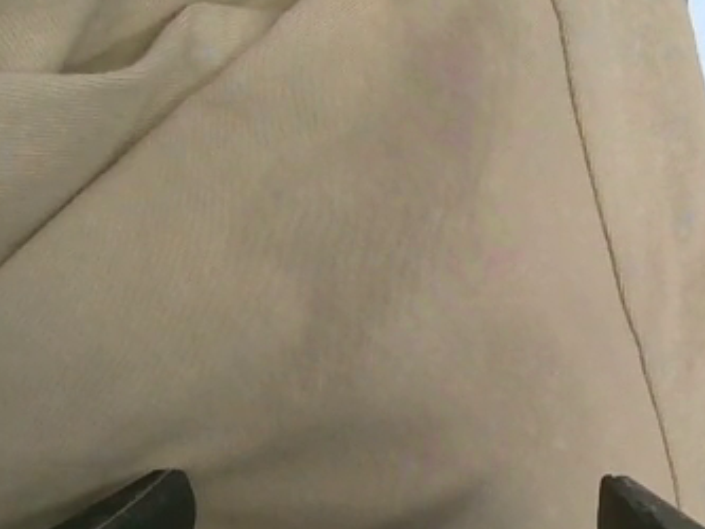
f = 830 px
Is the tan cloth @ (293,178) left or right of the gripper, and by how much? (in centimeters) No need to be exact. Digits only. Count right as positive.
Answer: -2
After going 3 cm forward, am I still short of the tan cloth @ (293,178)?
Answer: Yep
